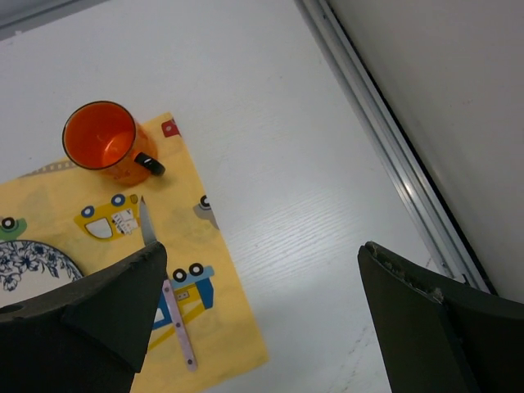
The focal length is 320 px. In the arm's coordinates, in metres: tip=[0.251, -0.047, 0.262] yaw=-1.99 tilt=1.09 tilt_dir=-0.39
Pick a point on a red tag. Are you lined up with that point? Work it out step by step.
Red tag: at (169, 128)
Going straight down, the gripper lands at: (274, 269)
Offset right in the picture: about -0.147 m
Offset up in the picture: about 0.196 m
Picture right, in the arm's axes = (cos(yaw), sin(yaw)) = (cos(-1.99), sin(-1.99)) = (-0.407, -0.913)
Picture up, in the arm's axes = (-sin(yaw), cos(yaw)) = (0.913, -0.407)
Move = offset right * picture right + offset up * picture up = -0.147 * (-0.407, -0.913) + 0.196 * (0.913, -0.407) = (0.239, 0.054) m
Goal = tip + move = (0.251, -0.047) + (0.239, 0.054) = (0.490, 0.007) m
Distance to move = sqrt(0.239^2 + 0.054^2) = 0.245 m
Lined up (within 0.02 m)? 0.245 >= 0.02, so no
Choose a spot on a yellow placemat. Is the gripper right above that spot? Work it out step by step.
Yellow placemat: at (70, 209)
Going straight down, the gripper lands at: (274, 269)
Offset right in the picture: about -0.278 m
Offset up in the picture: about 0.082 m
Picture right, in the arm's axes = (cos(yaw), sin(yaw)) = (cos(-1.99), sin(-1.99)) = (-0.407, -0.913)
Picture up, in the arm's axes = (-sin(yaw), cos(yaw)) = (0.913, -0.407)
Move = offset right * picture right + offset up * picture up = -0.278 * (-0.407, -0.913) + 0.082 * (0.913, -0.407) = (0.188, 0.220) m
Goal = tip + move = (0.251, -0.047) + (0.188, 0.220) = (0.439, 0.173) m
Distance to move = sqrt(0.188^2 + 0.220^2) = 0.289 m
Lined up (within 0.02 m)? 0.289 >= 0.02, so no
